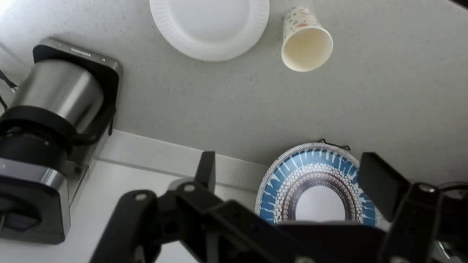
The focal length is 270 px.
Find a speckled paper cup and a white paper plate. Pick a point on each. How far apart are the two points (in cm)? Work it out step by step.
Speckled paper cup: at (306, 48), depth ≈ 48.0 cm
White paper plate: at (210, 22), depth ≈ 52.3 cm
Gap across the image ≈ 18.7 cm
Depth gap = 52.3 - 48.0 = 4.3 cm
Straight-line distance = √(gap across the image² + depth gap²) = √(18.7² + 4.3²) = 19.2 cm
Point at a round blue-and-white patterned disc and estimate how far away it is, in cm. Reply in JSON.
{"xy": [320, 202], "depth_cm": 79.3}
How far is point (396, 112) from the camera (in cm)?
71.1
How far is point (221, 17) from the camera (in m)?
0.517
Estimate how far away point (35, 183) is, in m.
0.408
